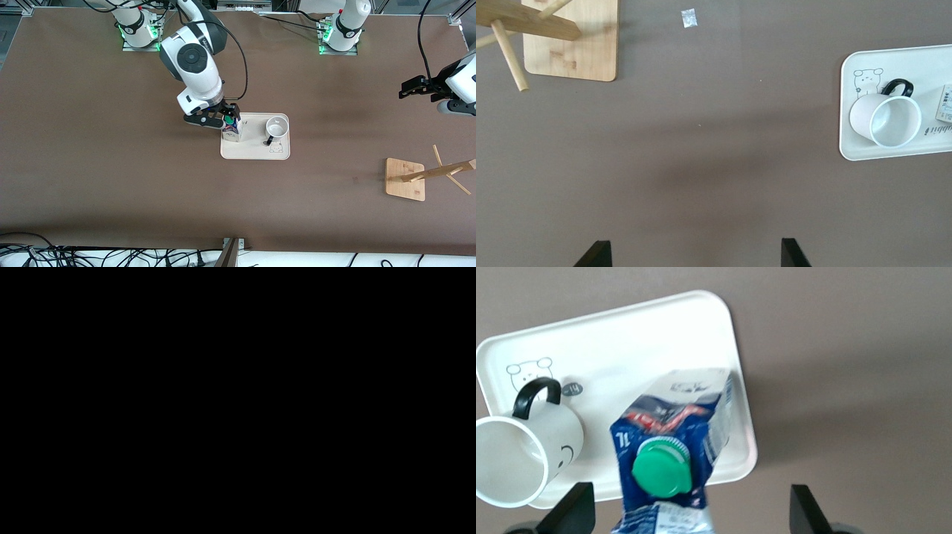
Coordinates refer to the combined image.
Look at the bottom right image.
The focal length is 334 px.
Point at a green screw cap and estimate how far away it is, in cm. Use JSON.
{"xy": [661, 467], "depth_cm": 19.3}
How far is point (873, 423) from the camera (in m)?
0.371
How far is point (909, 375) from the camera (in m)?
0.359
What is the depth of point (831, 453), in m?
0.381
